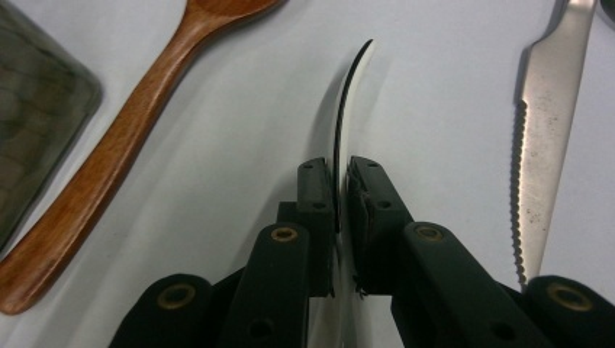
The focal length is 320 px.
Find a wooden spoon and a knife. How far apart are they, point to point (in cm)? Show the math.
Wooden spoon: at (35, 263), depth: about 9.9 cm
Knife: at (550, 84), depth: about 12.1 cm
Difference in the image plane: about 19.1 cm
Depth difference = 12.1 - 9.9 = 2.2 cm
Total distance = sqrt(difference in the image plane^2 + depth difference^2) = sqrt(19.1^2 + 2.2^2) = 19.2 cm
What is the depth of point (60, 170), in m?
0.110
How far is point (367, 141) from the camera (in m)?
0.115
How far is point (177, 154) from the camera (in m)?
0.115
